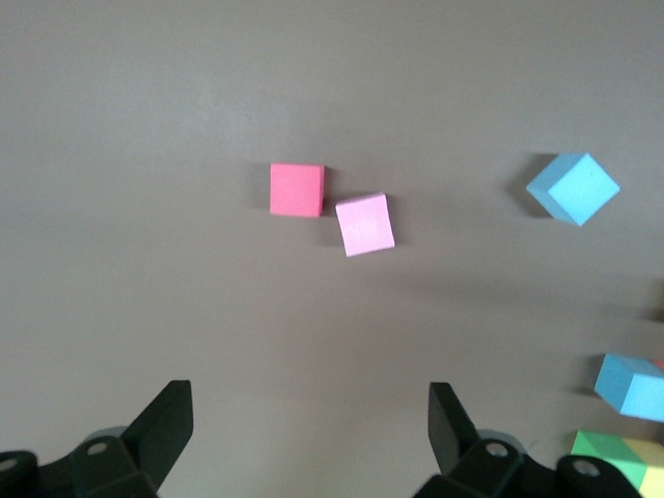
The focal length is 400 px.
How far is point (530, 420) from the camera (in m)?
0.601
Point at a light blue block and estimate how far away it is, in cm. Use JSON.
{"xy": [630, 383], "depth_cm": 52.0}
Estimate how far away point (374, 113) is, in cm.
51.0
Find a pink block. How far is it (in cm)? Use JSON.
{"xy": [363, 217], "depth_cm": 48.1}
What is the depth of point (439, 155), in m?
0.519
